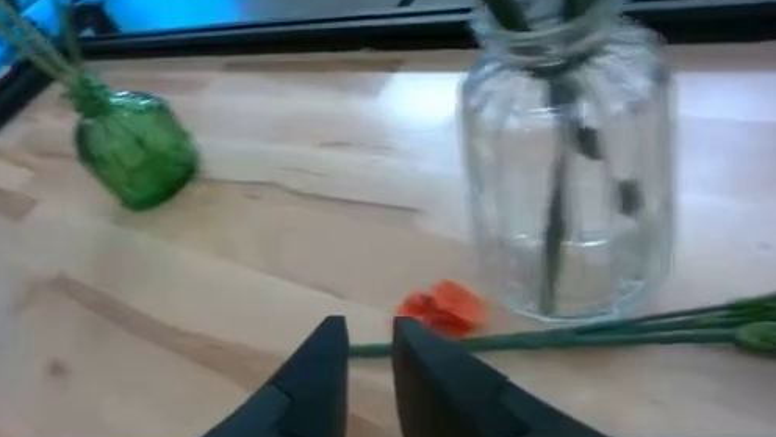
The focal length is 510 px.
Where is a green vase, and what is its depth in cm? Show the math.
Position in the image: (135, 144)
Edges: (91, 169), (164, 101)
Span in pixels = √((164 - 91)² + (169 - 101)²) = 100 px
Real span ≈ 6.2 cm
Depth = focal length × real span / span in pixels = 510 × 6.2 / 100 = 31.6 cm
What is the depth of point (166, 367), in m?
0.244
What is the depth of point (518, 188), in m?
0.143
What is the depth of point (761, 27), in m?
0.227
